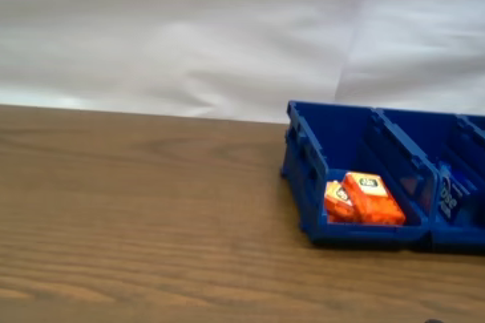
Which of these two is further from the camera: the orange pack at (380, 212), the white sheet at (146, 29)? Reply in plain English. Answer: It would be the white sheet.
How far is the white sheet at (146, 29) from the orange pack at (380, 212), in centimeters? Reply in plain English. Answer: Estimated: 35.0 centimeters.
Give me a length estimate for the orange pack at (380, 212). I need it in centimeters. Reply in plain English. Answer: I'd guess 5.3 centimeters.
